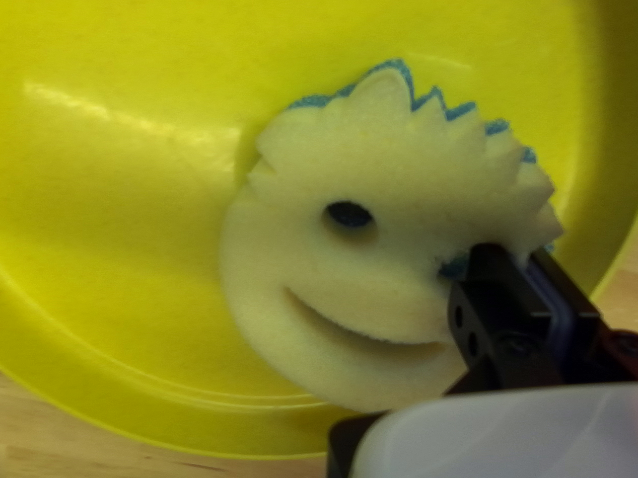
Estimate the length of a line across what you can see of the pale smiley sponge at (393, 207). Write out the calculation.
Real span ≈ 10.1 cm
Endpoints: (278, 371), (468, 102)
Span in the image = √((468 - 278)² + (371 - 102)²) = 329 px
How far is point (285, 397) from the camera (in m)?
0.243
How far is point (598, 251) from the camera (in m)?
0.188
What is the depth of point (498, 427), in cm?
7.3
